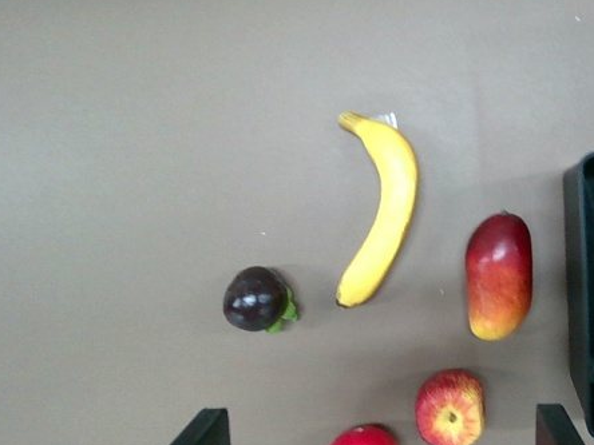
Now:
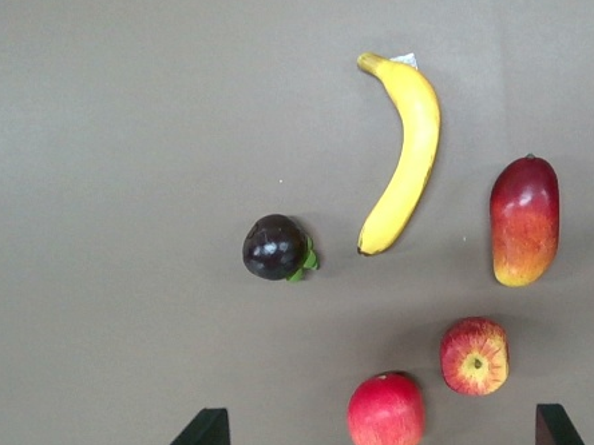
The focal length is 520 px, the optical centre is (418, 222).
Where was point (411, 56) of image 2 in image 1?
[391, 116]
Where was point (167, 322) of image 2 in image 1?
[146, 371]
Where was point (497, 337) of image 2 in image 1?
[471, 391]
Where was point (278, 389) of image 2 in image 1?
[255, 440]
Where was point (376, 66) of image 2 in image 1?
[356, 124]
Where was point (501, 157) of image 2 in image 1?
[476, 211]
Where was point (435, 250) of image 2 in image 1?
[412, 302]
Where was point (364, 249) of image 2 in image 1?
[342, 301]
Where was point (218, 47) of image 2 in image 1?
[206, 104]
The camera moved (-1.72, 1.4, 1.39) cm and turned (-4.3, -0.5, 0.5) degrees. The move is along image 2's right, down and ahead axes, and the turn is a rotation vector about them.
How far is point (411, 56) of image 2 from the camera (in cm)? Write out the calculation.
Match in image 1: (391, 116)
Lens distortion: small
Without the rotation = (391, 116) rotated by (4.3, 0.5, -0.5) degrees = (394, 75)
Shift in y = 75 - 56 = 19 px
Pixels from centre = 75 - 222 = -147 px
Depth = (focal length * move down - pixels from centre * move ahead) / shift = (520 * 1.4 - (-147) * 1.39) / 19 = (728 - (-204.33)) / 19 = 932.33 / 19 = 49.1 cm
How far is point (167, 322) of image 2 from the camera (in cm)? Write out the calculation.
Match in image 1: (146, 371)
Lens distortion: small
Without the rotation = (146, 371) rotated by (4.3, 0.5, -0.5) degrees = (158, 331)
Shift in x = 158 - 167 = -9 px, too small to triangulate
Depth by eye ~ 54.6 cm
